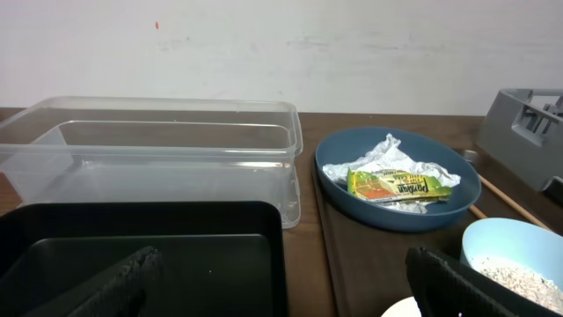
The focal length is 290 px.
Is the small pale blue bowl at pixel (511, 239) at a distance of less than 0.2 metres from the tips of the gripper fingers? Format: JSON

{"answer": false}

